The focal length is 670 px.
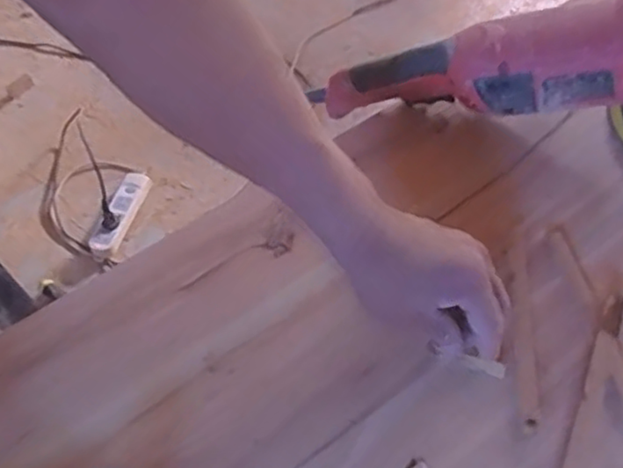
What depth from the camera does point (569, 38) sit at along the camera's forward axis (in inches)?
21.19

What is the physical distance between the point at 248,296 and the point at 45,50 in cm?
133.3

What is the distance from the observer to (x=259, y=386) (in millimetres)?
503

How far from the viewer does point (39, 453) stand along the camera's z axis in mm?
483

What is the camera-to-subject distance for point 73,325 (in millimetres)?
546

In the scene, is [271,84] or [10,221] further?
[10,221]

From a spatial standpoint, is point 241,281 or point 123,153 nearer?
point 241,281

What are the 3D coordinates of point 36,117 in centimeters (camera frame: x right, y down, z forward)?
(-63.2, -26.7, 153.4)

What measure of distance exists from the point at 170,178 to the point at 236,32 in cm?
110.8

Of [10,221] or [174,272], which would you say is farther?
[10,221]

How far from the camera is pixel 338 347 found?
0.509 metres

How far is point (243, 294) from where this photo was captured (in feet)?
1.802

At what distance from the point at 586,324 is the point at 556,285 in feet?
0.128

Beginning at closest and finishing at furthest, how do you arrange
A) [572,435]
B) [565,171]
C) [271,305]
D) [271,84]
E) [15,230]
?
[271,84], [572,435], [271,305], [565,171], [15,230]

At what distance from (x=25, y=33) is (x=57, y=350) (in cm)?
136.9

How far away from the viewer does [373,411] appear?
0.482 meters

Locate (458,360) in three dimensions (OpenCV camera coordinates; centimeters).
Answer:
(10.7, 9.2, 48.9)

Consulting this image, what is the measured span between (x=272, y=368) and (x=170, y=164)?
101.9 centimetres

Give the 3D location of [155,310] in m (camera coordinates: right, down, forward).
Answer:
(-0.128, 0.062, 0.545)

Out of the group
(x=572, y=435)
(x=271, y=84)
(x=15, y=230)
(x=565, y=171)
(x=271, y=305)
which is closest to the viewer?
(x=271, y=84)

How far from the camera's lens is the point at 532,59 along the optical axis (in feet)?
1.796

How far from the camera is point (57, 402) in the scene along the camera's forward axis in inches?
19.96

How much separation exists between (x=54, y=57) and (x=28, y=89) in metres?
0.108
